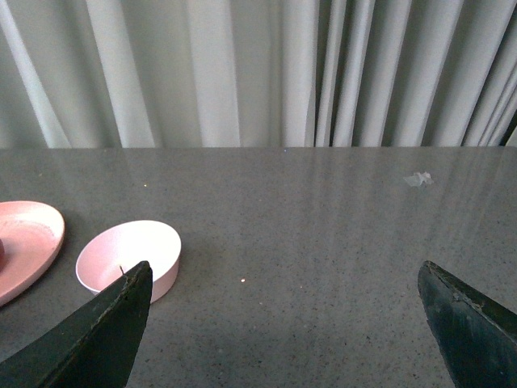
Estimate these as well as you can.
Q: What's the fingertip-to-target distance if the target is the bowl located at <132, 242>?
a: 178.5 cm
b: 391.0 cm
c: 81.5 cm
d: 37.2 cm
A: d
